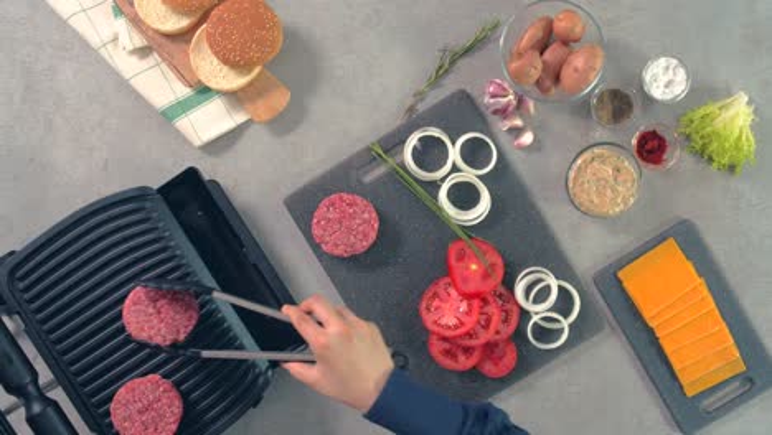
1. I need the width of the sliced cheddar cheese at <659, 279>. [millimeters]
94 millimeters
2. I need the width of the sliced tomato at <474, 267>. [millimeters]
76 millimeters
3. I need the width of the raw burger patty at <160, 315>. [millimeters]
88 millimeters
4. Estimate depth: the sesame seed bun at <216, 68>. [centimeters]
Close to 148.6 centimeters.
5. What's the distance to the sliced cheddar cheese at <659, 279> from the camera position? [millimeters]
Looks like 1498 millimeters.
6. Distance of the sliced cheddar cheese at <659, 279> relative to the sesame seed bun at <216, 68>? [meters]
About 0.673 meters apart.
